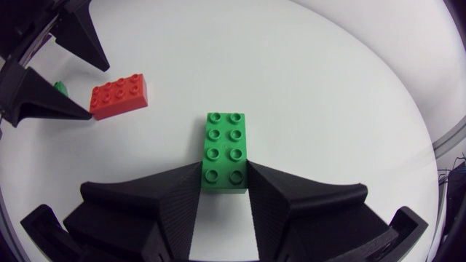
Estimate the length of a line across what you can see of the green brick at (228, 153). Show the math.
Physical size ≈ 3.2 cm
Edge pixels: (203, 153), (246, 153)
Size in the image = 246 - 203 = 43 px
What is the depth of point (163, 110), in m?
0.156
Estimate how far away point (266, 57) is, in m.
0.217
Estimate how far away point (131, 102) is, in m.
0.141
